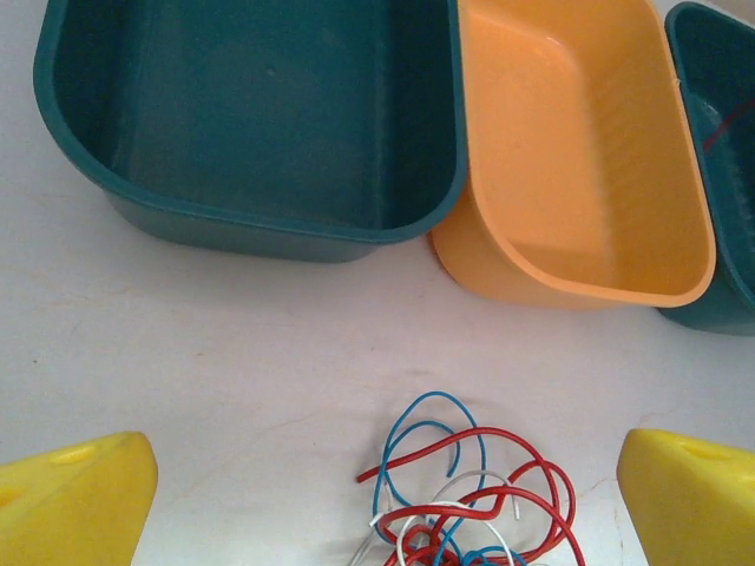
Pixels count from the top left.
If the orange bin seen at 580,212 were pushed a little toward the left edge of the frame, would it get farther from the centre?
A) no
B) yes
A

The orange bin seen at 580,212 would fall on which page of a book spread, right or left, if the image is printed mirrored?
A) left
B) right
A

